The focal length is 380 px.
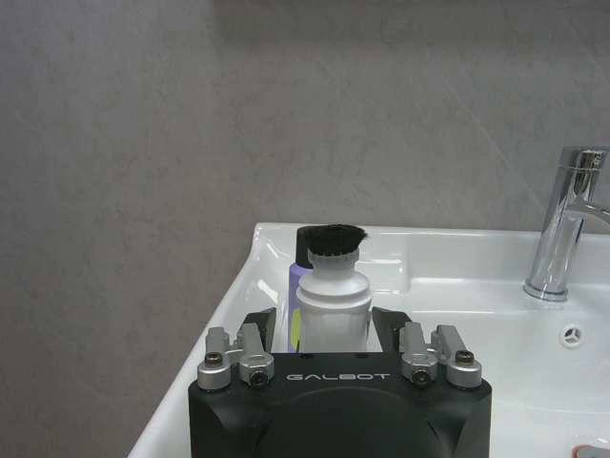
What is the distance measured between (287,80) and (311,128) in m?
0.07

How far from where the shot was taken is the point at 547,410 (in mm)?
442

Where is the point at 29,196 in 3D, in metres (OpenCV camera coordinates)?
(-0.418, -0.057, 0.561)

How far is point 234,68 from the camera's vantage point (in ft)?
1.66

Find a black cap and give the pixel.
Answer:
(303, 248)

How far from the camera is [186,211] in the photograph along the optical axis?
559mm

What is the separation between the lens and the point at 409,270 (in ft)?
1.74

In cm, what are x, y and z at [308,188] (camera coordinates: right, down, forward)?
(0.3, -6.6, 54.4)

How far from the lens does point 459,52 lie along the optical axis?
1.613 feet

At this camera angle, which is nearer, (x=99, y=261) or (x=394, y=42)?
(x=394, y=42)

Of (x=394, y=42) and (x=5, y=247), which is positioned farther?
(x=5, y=247)

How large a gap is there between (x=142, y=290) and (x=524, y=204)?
59.4cm

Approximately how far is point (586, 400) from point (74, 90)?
77.6 cm

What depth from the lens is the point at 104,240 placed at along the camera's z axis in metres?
0.58

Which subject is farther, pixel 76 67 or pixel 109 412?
pixel 109 412

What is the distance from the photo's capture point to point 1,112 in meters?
0.53

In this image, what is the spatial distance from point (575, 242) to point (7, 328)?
33.99 inches

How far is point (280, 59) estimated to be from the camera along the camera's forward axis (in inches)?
19.78
